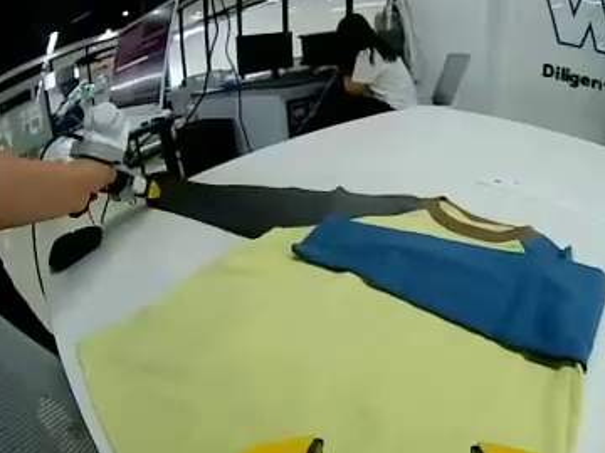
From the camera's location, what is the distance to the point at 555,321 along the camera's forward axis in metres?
0.213

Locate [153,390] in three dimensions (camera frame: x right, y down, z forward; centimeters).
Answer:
(-11.9, 11.6, 23.4)

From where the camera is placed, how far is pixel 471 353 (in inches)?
8.64

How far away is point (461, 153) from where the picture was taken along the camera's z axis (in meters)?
0.628

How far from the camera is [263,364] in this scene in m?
0.243

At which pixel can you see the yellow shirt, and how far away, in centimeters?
(330, 400), 20.8 centimeters

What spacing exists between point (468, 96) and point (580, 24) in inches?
42.53

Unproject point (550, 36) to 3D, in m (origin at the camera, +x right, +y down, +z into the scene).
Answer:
(1.612, -1.468, 1.812)

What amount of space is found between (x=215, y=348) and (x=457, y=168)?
0.481 m

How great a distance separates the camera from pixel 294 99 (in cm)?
221.2

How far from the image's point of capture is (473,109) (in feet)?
7.980

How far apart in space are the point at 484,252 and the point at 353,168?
307 millimetres

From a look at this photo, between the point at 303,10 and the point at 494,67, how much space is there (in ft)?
8.431

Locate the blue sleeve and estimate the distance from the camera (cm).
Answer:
(473, 282), 28.1 cm

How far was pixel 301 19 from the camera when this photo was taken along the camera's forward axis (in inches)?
151.90

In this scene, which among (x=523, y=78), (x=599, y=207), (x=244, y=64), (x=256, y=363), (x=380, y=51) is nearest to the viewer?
(x=256, y=363)

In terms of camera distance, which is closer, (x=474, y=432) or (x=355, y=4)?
(x=474, y=432)

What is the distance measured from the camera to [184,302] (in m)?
0.322

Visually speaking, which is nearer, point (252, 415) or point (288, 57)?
point (252, 415)
